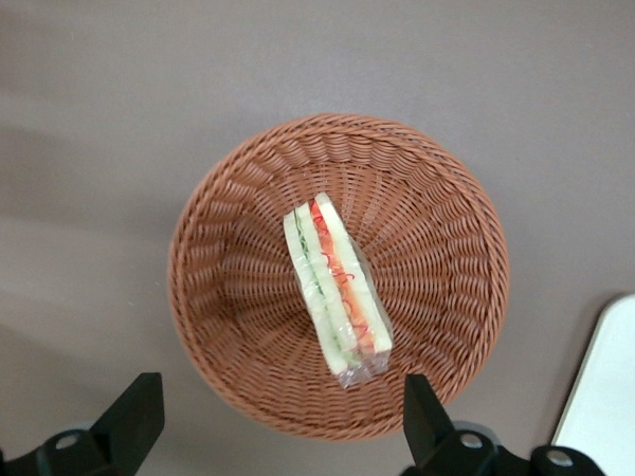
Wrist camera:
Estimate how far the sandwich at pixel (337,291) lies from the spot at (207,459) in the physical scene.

approximately 28.5 cm

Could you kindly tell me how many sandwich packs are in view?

There is one sandwich pack in view.

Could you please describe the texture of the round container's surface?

Woven, like wicker

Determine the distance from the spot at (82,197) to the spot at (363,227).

approximately 27.4 cm

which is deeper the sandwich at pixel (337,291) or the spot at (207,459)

the spot at (207,459)

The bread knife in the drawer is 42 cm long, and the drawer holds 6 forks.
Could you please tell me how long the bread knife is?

The bread knife is 42 cm long.

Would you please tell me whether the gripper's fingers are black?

Yes, they are black.

